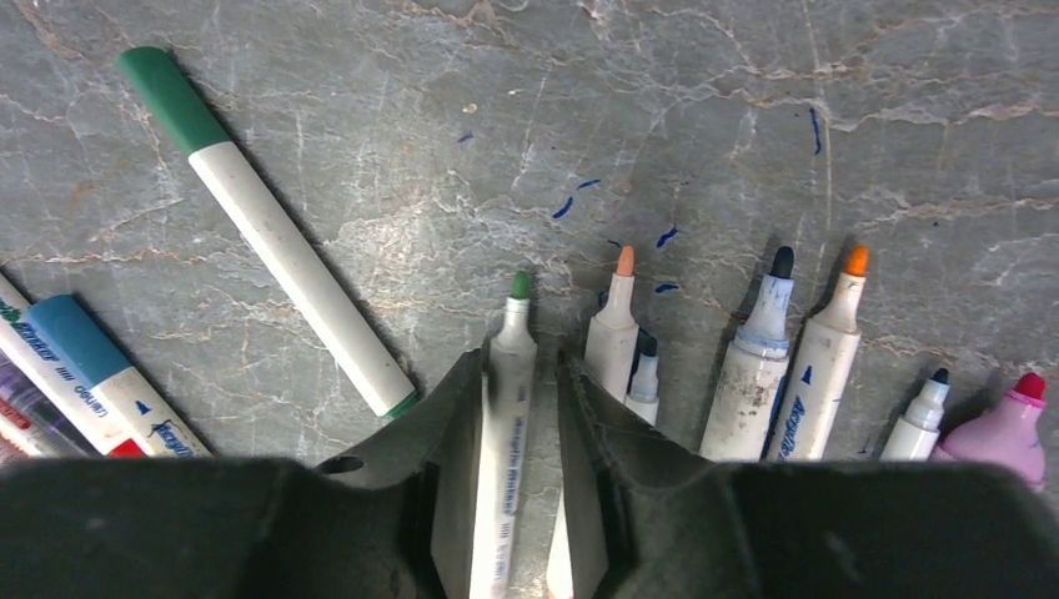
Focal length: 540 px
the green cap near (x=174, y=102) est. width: 1.2 centimeters.
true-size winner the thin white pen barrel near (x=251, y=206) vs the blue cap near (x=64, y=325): The thin white pen barrel.
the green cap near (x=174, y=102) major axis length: 3.0 centimeters.
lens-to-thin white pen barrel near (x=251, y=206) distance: 14.4 centimeters.
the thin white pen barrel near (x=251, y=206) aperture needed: 1.3 centimeters.
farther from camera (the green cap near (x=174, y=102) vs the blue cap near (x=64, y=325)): The blue cap.
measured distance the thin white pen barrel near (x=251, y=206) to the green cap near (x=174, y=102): 3.3 centimeters.
